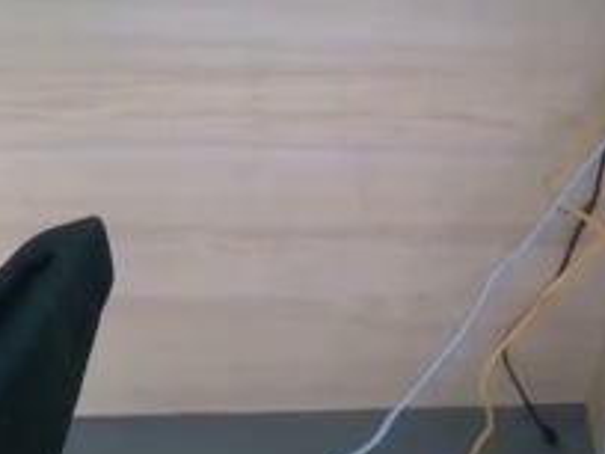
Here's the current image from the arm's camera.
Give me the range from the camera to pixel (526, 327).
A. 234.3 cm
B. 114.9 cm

B

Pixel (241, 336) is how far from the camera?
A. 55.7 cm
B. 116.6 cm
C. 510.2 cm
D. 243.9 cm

B

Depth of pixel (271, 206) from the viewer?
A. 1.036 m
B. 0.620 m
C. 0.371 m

A

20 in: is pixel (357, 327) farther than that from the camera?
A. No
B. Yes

B

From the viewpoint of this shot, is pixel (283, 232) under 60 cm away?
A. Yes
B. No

B

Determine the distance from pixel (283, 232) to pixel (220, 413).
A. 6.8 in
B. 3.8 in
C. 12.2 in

C

